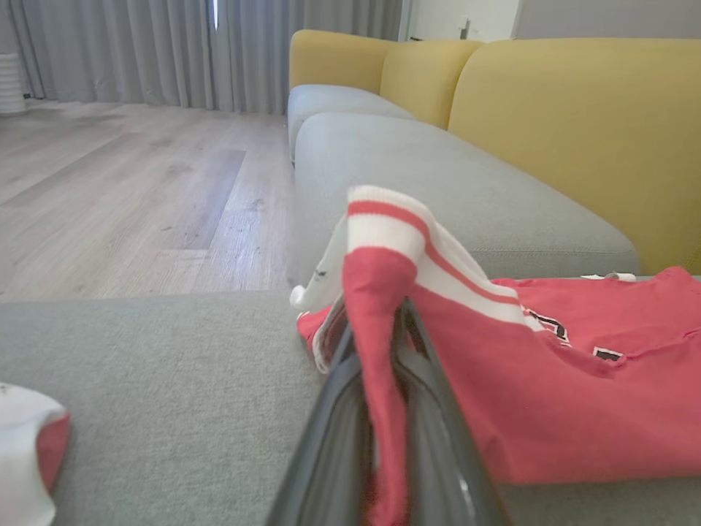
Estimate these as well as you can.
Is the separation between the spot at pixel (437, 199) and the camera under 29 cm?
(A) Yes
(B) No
B
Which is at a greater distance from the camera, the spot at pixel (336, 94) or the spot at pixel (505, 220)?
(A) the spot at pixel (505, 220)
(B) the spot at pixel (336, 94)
B
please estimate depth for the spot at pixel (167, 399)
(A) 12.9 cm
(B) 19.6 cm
B
